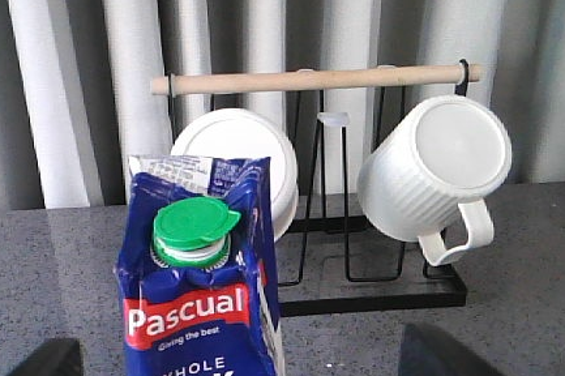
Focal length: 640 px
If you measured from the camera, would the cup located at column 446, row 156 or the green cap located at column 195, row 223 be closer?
The green cap
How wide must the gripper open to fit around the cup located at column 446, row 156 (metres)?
0.112m
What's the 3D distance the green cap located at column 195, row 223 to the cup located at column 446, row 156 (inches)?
9.3in
